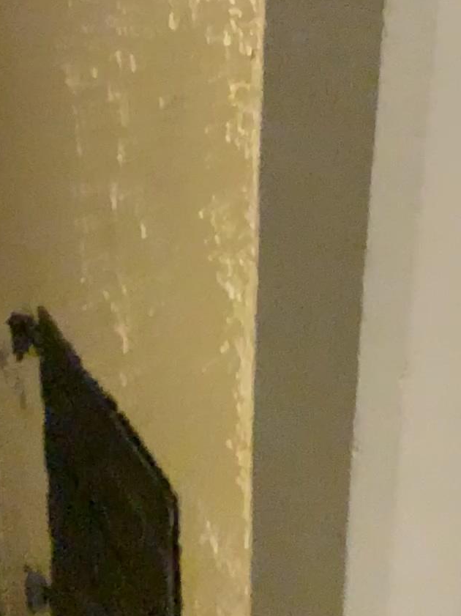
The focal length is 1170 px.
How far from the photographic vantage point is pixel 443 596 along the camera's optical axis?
1.01 metres

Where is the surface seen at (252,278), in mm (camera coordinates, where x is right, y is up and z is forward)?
(19, 27, 1079)

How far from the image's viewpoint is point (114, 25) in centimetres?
135

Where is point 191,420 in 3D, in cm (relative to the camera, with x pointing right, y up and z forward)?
(-4, -13, 130)

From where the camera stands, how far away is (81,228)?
164cm

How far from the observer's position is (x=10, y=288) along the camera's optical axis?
2240mm

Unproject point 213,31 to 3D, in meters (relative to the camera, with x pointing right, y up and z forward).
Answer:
(-0.02, 0.25, 1.09)

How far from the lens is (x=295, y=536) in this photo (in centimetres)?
105

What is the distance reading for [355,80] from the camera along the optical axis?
0.86 meters

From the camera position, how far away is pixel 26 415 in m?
2.19

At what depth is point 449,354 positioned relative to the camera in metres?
0.90

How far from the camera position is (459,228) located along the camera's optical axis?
87 cm
